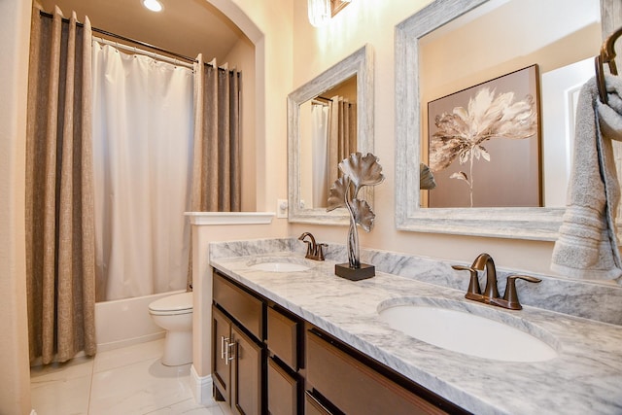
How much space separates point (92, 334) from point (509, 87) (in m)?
2.76

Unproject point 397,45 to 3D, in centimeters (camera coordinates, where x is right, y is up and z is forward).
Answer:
(37, 70, 121)

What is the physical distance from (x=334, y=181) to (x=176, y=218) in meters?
1.59

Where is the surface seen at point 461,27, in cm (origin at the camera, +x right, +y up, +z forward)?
(55, 66, 103)

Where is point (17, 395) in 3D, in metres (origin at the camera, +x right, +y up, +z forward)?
(-1.32, -0.84, 1.27)

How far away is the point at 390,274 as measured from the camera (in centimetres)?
122

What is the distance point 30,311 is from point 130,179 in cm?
107

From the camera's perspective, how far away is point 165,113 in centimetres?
240

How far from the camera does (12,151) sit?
125cm

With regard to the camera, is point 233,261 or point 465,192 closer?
point 465,192

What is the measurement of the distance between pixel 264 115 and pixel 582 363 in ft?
6.12

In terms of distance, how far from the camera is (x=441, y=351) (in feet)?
1.84

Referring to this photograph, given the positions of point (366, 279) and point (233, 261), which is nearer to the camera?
point (366, 279)

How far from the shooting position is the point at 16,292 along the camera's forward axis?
1261 mm

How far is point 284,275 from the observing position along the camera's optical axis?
1.24 metres

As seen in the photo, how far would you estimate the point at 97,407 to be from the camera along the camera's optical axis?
1.54 m

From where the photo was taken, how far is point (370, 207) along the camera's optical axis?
1.33 metres

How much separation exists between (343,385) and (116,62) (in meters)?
2.70

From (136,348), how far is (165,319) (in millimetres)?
614

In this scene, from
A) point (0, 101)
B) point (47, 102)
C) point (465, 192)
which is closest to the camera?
point (465, 192)

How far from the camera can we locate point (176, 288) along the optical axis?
8.16 ft

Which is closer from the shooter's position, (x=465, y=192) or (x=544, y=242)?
(x=544, y=242)

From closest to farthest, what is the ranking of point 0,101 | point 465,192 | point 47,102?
point 465,192, point 0,101, point 47,102
